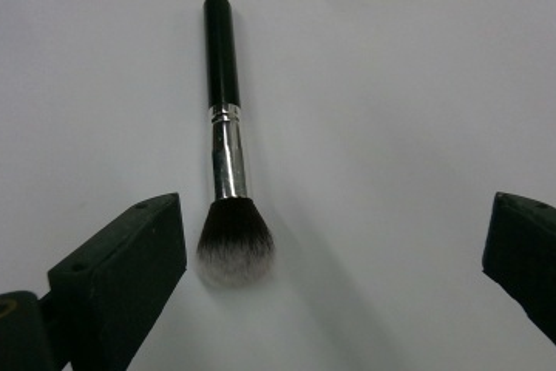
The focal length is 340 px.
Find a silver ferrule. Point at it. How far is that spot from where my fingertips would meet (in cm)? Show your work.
Where the fingertips would meet: pixel (331, 204), depth: about 11.2 cm
Silver ferrule: pixel (224, 112), depth: about 17.0 cm
Forward = object depth - fingertip depth = 17.0 - 11.2 = 5.8 cm
Right of the fingertips: about -4.9 cm
Down from the fingertips: about -4.3 cm
Total distance = sqrt(forward^2 + right^2 + down^2) = sqrt(5.8^2 + (-4.9)^2 + (-4.3)^2) = 8.7 cm
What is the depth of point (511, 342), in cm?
17.0
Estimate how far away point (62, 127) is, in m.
0.165
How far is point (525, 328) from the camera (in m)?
0.174
